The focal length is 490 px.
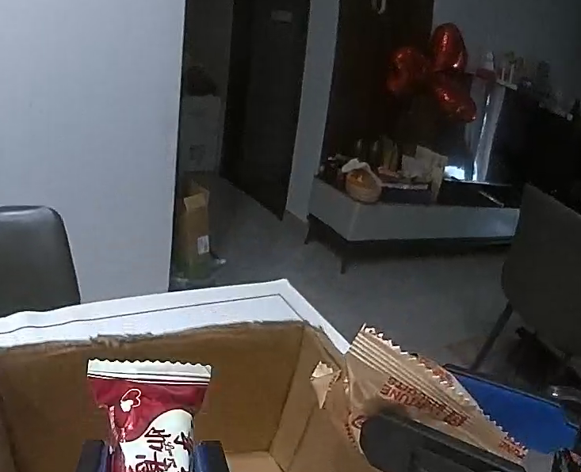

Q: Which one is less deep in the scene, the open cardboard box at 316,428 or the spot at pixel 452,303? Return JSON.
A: {"value": "open cardboard box at 316,428"}
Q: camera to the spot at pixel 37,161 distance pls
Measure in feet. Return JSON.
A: {"value_ft": 4}
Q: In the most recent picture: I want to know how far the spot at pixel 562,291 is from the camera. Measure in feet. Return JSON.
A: {"value_ft": 4}
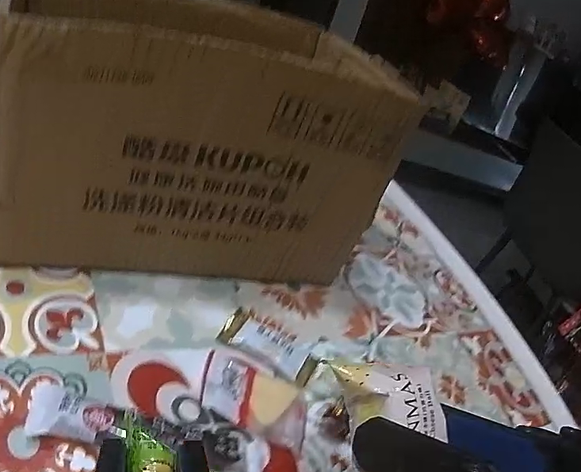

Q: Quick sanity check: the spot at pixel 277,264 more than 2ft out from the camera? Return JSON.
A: {"value": false}
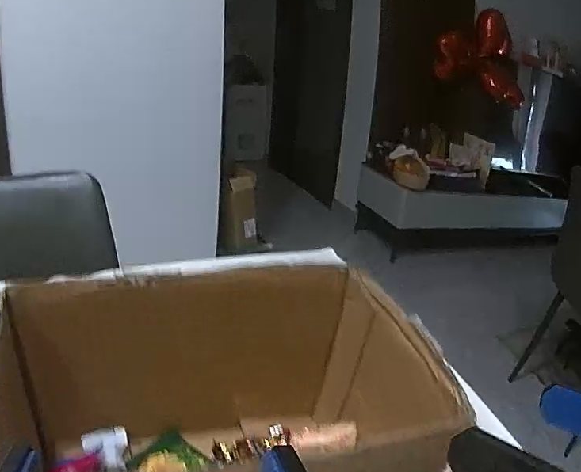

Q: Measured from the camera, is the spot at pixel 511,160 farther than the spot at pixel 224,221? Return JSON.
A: {"value": true}
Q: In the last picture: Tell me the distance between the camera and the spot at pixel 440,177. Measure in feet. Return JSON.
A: {"value_ft": 8}
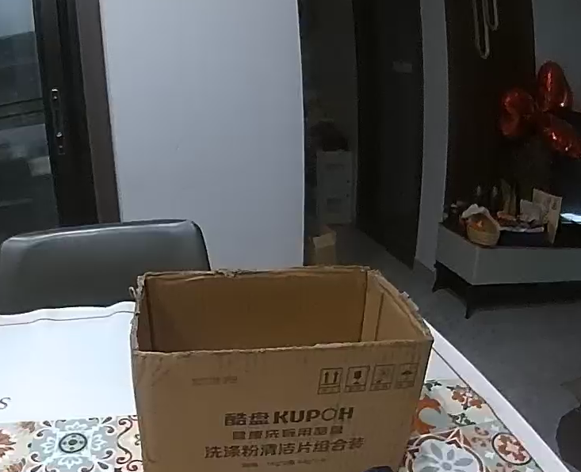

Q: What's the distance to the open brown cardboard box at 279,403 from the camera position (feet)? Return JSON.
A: {"value_ft": 1}
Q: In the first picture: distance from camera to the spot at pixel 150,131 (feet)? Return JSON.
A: {"value_ft": 4}
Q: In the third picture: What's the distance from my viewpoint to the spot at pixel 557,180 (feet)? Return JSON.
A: {"value_ft": 10}
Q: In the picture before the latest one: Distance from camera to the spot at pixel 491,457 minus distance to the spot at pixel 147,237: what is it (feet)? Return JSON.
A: {"value_ft": -4}
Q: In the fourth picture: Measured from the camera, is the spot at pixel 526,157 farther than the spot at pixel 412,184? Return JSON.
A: {"value": false}
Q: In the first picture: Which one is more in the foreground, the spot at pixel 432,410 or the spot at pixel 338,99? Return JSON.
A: {"value": "spot at pixel 432,410"}
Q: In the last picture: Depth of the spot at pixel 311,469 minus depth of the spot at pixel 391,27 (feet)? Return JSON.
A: {"value_ft": -9}
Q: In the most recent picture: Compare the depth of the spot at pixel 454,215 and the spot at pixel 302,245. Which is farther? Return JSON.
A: {"value": "spot at pixel 454,215"}
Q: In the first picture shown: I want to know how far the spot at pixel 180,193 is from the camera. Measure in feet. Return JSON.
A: {"value_ft": 5}
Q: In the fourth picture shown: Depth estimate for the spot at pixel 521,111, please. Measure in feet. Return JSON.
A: {"value_ft": 8}
